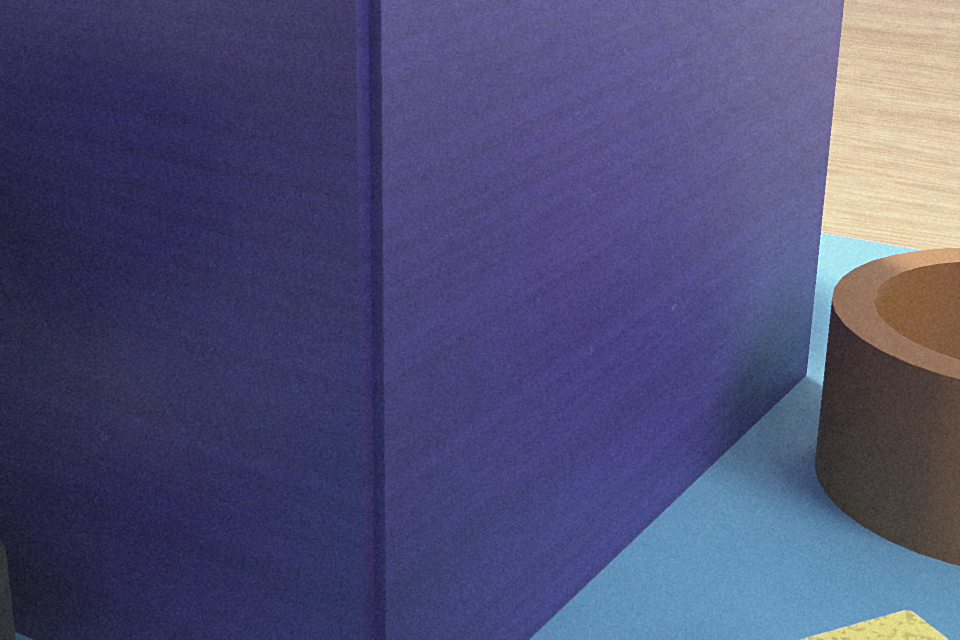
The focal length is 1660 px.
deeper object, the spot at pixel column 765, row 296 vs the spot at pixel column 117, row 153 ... spot at pixel column 765, row 296
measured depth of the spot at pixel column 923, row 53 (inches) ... 153
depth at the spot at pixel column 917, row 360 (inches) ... 15
